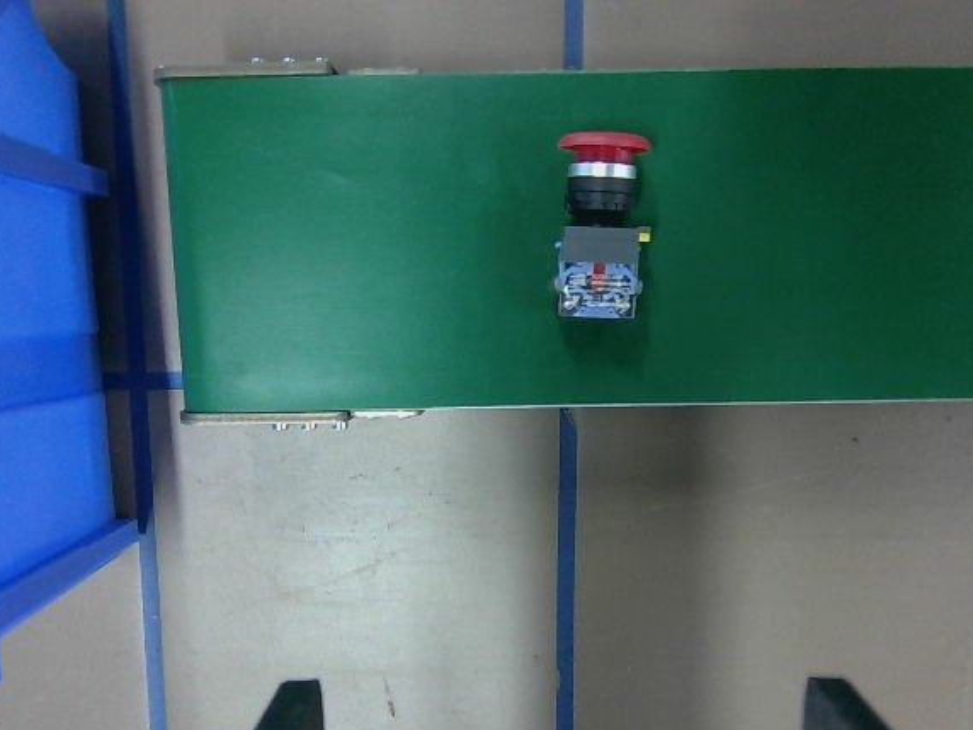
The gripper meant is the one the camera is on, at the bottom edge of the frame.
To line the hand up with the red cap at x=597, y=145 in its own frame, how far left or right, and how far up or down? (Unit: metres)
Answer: Right: 0.025 m; up: 0.152 m.
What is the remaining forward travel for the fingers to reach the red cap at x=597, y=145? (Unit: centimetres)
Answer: About 20.5 cm.
